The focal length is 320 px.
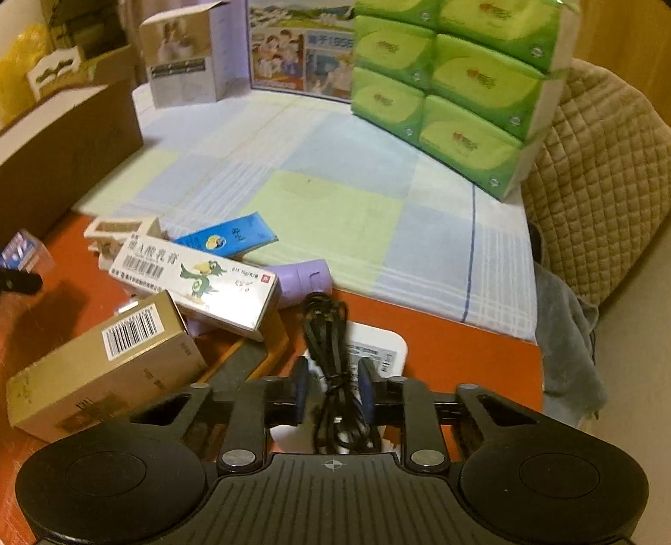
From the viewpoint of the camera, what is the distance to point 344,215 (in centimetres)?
31.1

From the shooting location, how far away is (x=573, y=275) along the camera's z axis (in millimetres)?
579

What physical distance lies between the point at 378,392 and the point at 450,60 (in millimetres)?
354

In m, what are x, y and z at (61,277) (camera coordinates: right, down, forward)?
(-0.289, 0.001, 0.248)

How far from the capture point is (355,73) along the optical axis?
0.40m

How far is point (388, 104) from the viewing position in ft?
1.29

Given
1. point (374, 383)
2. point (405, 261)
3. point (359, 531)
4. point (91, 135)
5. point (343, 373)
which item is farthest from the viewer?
point (91, 135)

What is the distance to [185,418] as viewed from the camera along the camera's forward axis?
0.07 meters

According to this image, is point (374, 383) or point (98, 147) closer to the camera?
point (374, 383)

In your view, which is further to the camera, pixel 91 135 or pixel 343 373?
pixel 91 135

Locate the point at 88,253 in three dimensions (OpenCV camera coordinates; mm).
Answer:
(-263, -24, 270)

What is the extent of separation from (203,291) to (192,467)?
156 millimetres

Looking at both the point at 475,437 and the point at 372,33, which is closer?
the point at 475,437

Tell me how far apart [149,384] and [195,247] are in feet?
0.44

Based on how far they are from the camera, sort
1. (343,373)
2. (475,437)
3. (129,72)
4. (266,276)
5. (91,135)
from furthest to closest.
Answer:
(129,72) > (91,135) > (266,276) > (343,373) > (475,437)

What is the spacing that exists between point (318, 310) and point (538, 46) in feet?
1.02

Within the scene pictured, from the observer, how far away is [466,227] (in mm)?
312

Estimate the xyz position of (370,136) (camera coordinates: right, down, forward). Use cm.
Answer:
(4.9, -18.8, 41.7)

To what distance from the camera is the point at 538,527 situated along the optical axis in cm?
3.1

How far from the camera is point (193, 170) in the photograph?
357 millimetres

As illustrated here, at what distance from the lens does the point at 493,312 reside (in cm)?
24.7

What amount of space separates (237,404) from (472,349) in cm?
20.1

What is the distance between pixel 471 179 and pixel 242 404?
0.37 metres
